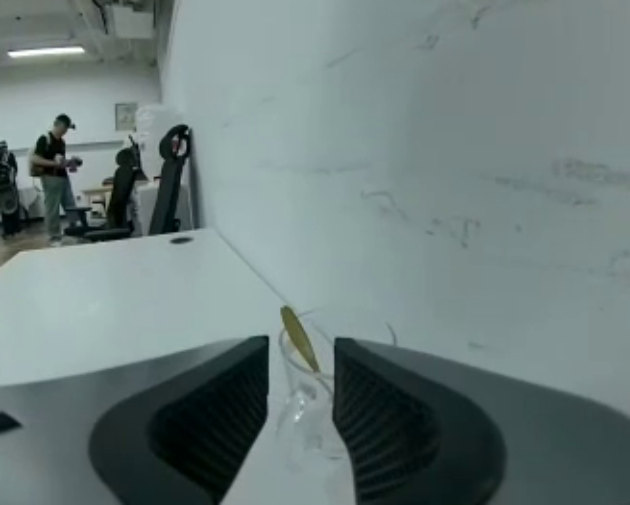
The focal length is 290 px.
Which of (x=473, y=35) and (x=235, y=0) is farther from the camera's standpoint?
(x=235, y=0)

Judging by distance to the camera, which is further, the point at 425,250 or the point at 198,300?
the point at 198,300

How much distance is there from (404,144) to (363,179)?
0.186 ft

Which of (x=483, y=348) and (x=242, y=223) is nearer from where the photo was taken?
(x=483, y=348)

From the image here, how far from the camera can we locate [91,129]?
4.496 metres

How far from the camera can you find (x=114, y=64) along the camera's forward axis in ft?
14.081

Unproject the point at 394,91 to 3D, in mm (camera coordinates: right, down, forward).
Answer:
(63, -122, 196)

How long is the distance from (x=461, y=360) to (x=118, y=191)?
2.970 m

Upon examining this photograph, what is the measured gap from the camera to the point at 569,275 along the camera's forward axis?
4.88 inches

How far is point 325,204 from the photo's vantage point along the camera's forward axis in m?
0.318

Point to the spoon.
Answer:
[298, 338]

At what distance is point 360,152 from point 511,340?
7.43 inches

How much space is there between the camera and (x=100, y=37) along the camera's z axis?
3.357m

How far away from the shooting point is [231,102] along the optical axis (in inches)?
23.17

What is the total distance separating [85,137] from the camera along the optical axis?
448.8 centimetres

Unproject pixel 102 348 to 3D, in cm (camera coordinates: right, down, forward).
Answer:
(-27.0, 13.3, 32.5)

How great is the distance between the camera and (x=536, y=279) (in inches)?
5.52

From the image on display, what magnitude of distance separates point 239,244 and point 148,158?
1.365m
